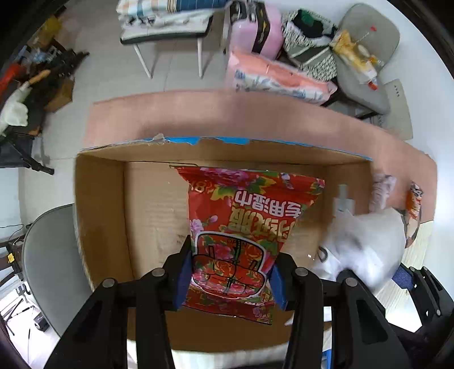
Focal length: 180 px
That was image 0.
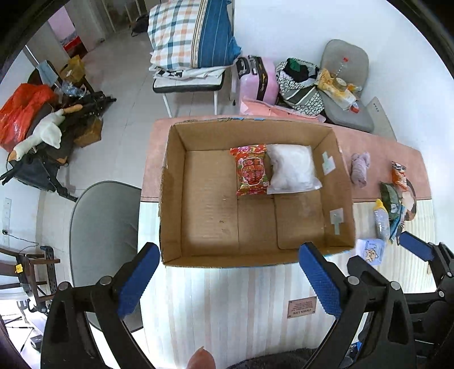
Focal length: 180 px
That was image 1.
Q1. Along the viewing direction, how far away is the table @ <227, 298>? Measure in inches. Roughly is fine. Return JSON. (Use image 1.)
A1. {"value_in": 13}

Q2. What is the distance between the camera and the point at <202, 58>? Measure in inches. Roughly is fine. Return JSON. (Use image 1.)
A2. {"value_in": 29}

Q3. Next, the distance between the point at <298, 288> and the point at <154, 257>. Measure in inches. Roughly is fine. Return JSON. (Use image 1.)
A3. {"value_in": 14}

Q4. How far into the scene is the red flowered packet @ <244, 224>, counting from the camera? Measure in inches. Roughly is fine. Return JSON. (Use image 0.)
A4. {"value_in": 4}

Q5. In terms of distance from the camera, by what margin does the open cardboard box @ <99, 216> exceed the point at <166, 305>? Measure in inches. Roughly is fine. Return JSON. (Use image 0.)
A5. {"value_in": 4}

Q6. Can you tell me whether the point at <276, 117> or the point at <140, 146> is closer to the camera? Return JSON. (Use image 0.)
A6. {"value": "point at <140, 146>"}

